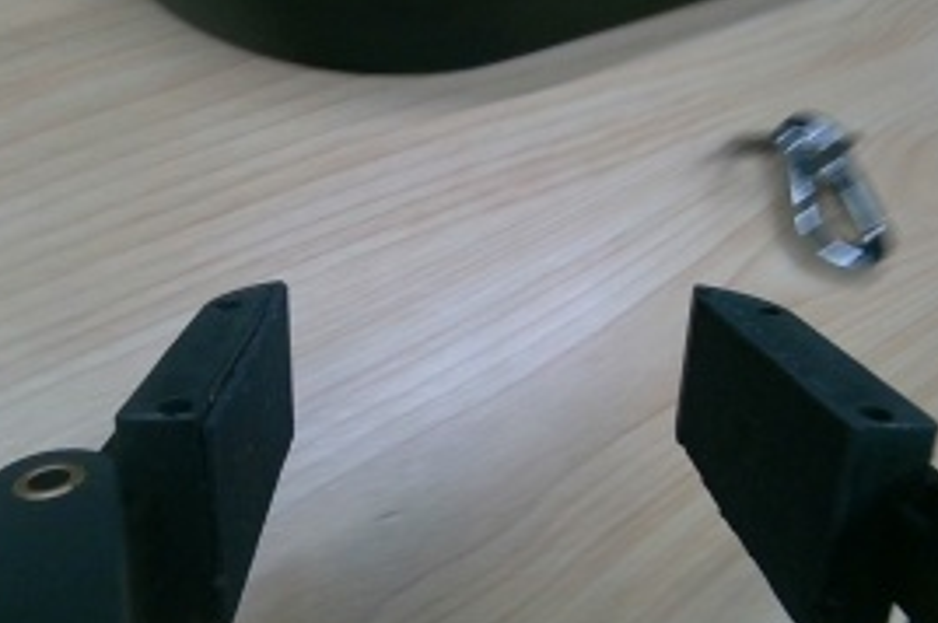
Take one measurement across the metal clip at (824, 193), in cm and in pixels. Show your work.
Actual size: about 1.9 cm
Edges: (791, 208), (862, 178)
Apparent size = sqrt((862 - 791)^2 + (208 - 178)^2) = 77 px
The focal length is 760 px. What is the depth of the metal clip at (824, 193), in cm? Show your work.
Distance = focal length * actual size / apparent size = 760 * 1.9 / 77 = 18.8 cm
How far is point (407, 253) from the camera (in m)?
0.162
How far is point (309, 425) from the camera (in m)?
0.135
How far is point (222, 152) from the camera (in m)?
0.174
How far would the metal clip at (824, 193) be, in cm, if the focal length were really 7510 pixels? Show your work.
Distance = focal length * actual size / apparent size = 7510 * 1.9 / 77 = 185.3 cm
